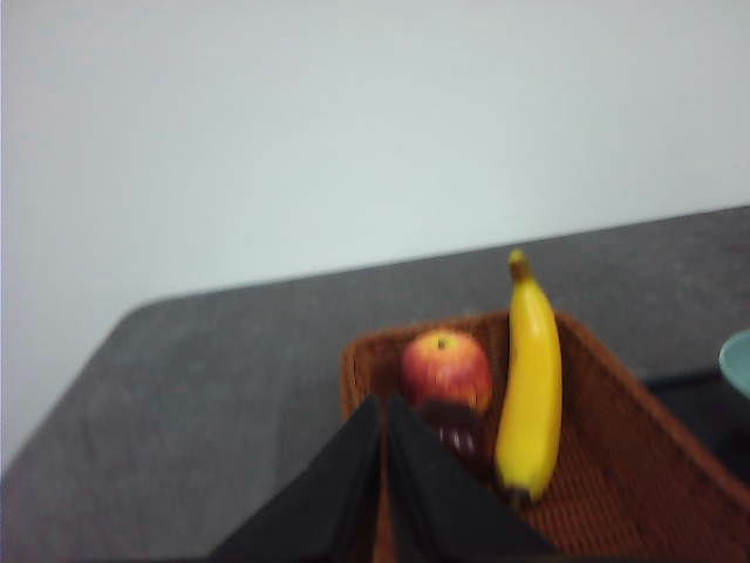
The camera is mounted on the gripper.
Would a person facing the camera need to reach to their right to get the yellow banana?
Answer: no
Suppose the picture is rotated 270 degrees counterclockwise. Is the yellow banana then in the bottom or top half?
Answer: bottom
